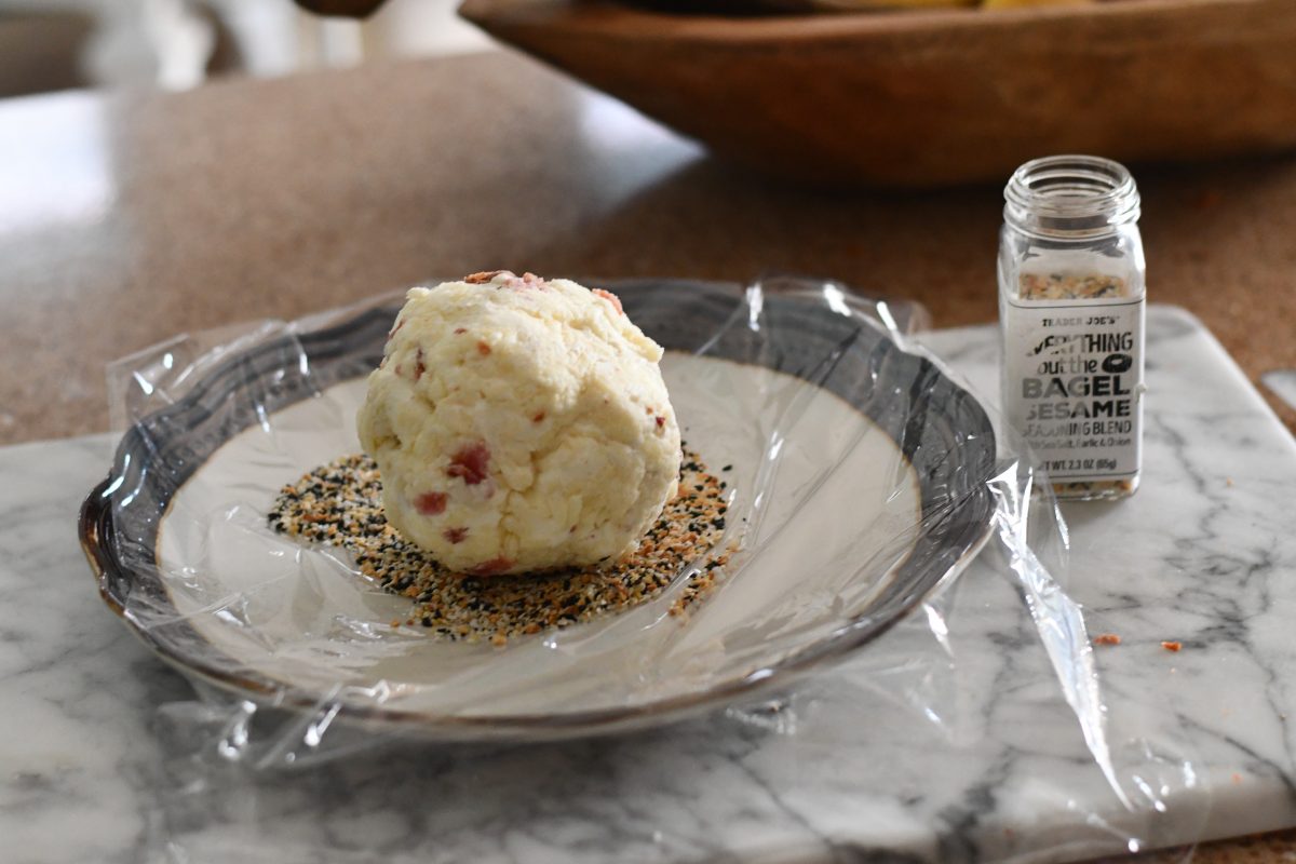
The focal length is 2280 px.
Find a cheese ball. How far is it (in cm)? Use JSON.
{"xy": [520, 427], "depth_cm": 64.3}
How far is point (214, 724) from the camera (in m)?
0.618
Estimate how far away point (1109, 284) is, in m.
0.699
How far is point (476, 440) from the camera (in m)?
0.644
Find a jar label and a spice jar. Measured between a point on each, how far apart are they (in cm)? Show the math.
Jar label: pixel (1077, 385), depth ~ 70.3 cm
Spice jar: pixel (1075, 322), depth ~ 69.4 cm
Difference across the image ~ 1.9 cm
Depth difference = 70.3 - 69.4 = 0.9 cm
Straight-line distance = sqrt(difference across the image**2 + depth difference**2) = sqrt(1.9**2 + 0.9**2) = 2.1 cm
